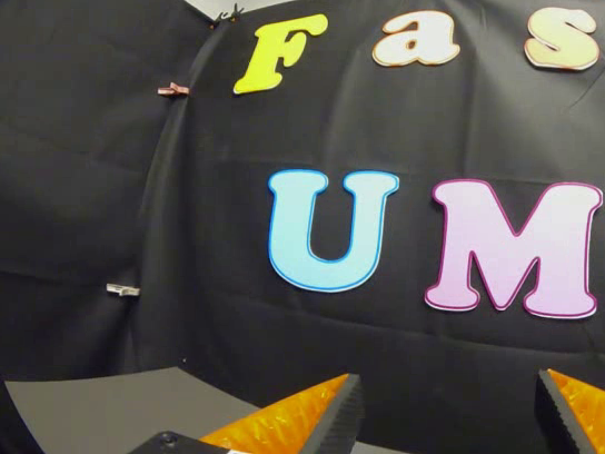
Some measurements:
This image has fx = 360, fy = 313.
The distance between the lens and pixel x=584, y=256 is 21.4 in.
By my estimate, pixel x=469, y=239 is 27.1 in from the camera.
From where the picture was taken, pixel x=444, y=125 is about 30.7 in away.
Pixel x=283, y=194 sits 40.9 in from the camera.
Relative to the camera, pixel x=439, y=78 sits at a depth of 31.9 in.
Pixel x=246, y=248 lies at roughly 44.2 in from the camera.
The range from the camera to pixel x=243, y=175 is 46.9 in.
